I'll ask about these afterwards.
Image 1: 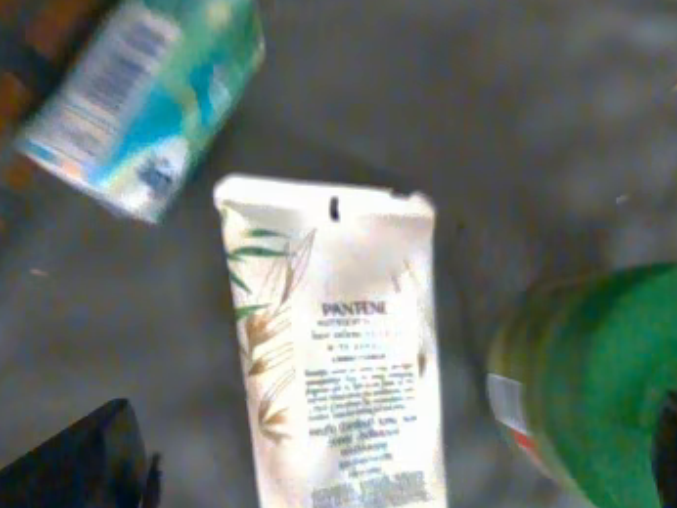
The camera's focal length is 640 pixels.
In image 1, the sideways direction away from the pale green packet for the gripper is right.
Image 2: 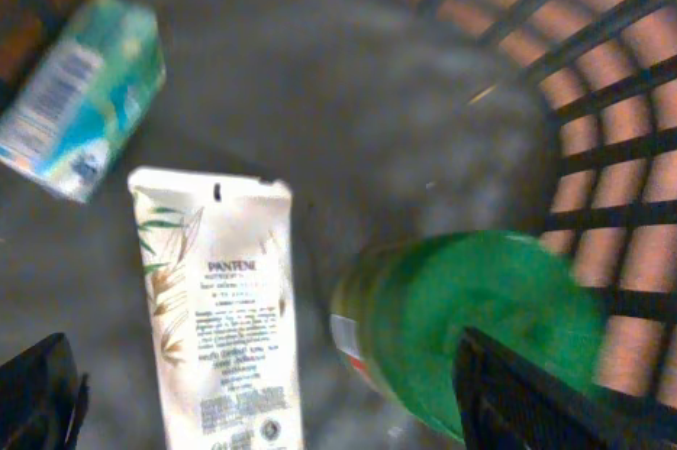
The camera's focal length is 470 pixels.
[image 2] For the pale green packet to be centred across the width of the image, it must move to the right.
